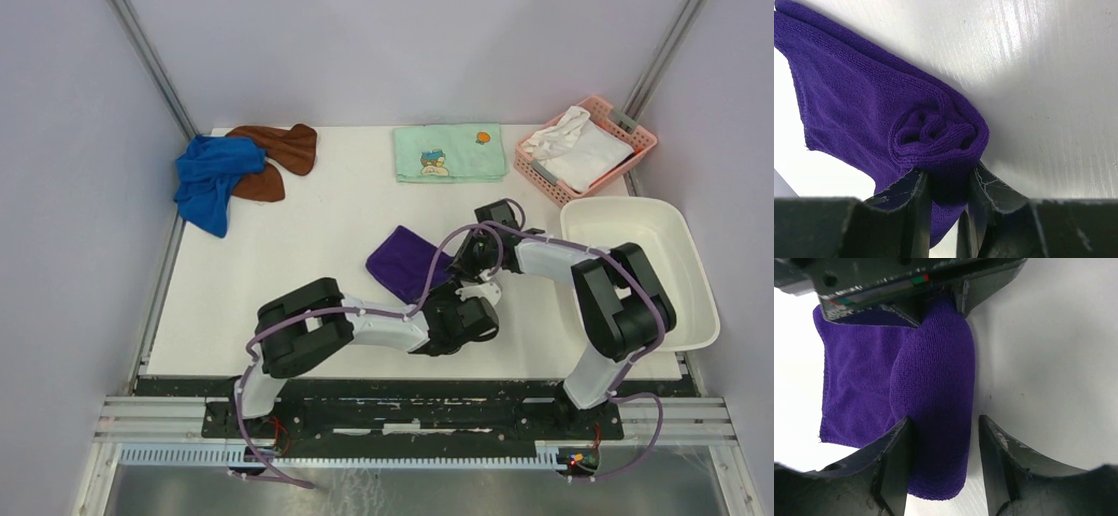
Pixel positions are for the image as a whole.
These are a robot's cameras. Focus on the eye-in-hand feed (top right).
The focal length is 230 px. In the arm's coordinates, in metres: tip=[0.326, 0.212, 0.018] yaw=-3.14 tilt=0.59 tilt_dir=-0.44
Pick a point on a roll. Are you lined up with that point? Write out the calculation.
Roll: at (938, 134)
Where the gripper would land: (960, 144)
Gap right in the image ≈ -0.003 m
Gap up in the image ≈ 0.021 m
Image right, in the arm's axes = (cos(yaw), sin(yaw)) = (cos(-3.14), sin(-3.14)) = (-1.000, -0.002)
Image up, in the arm's axes = (-sin(yaw), cos(yaw)) = (0.002, -1.000)
Move = gap right · image right + gap up · image up = -0.003 · (-1.000, -0.002) + 0.021 · (0.002, -1.000) = (0.003, -0.021) m
Goal = tip + move = (0.326, 0.212) + (0.003, -0.021) = (0.329, 0.191) m
Length of the move = √(0.003² + (-0.021)²) = 0.021 m
Lined up (within 0.02 m)? 0.021 ≥ 0.02, so no
